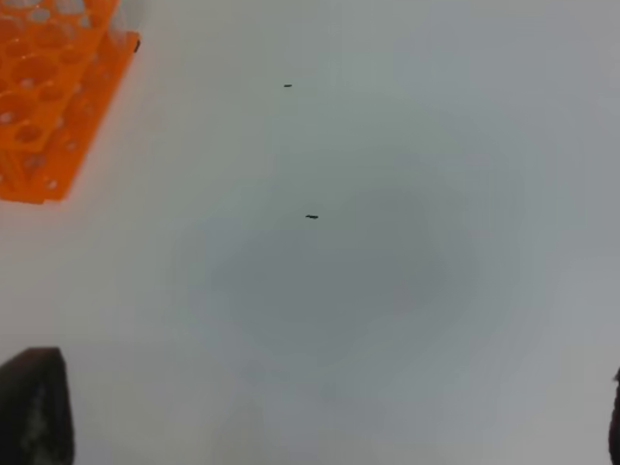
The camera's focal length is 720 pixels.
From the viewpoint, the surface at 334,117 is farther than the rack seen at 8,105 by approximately 69 millimetres.
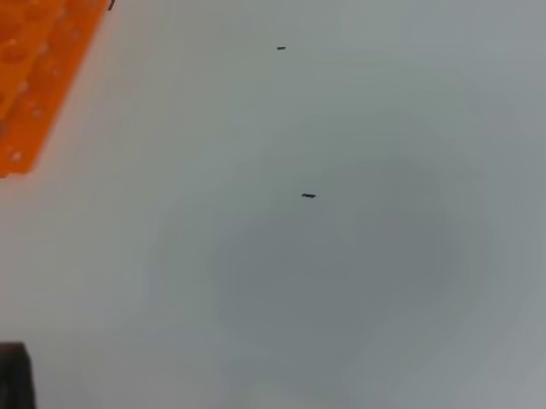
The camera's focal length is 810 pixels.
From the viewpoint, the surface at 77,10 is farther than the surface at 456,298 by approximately 118 millimetres.
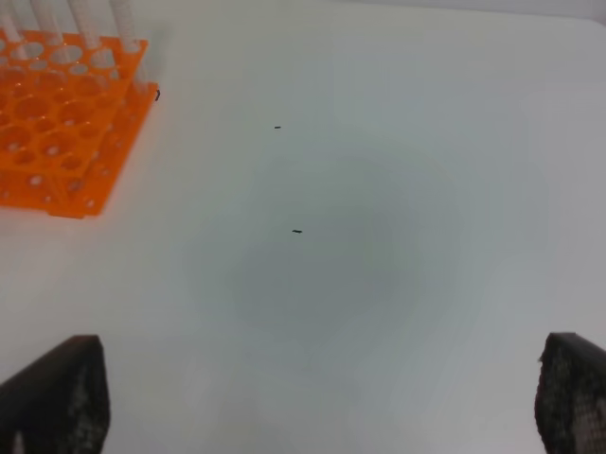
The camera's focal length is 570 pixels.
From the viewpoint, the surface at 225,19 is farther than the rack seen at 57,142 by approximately 211 millimetres.
